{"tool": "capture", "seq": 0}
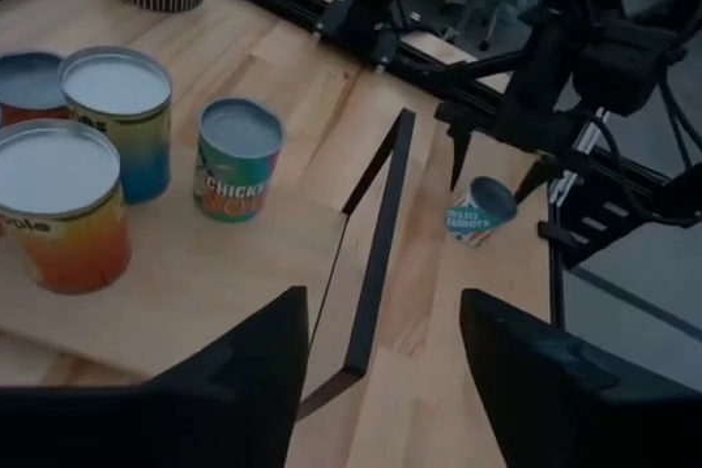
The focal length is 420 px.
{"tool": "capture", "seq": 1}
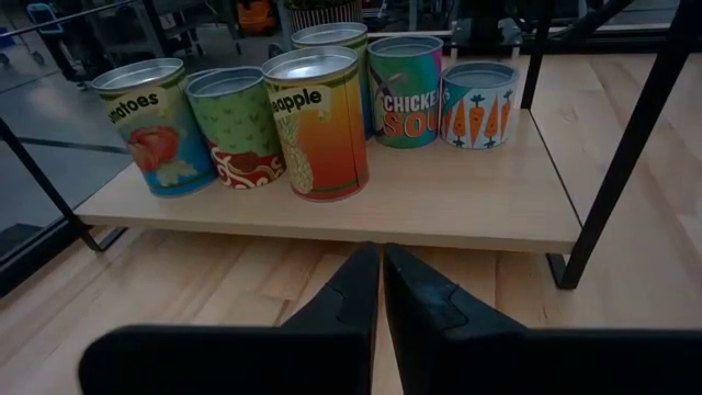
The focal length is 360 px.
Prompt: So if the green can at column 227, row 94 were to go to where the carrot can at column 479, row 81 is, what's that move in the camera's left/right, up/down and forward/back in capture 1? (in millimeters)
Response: 201 mm to the right, 26 mm up, 49 mm forward

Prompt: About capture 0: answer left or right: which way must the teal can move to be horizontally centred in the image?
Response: right

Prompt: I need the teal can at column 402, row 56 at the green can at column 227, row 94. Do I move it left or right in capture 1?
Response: left

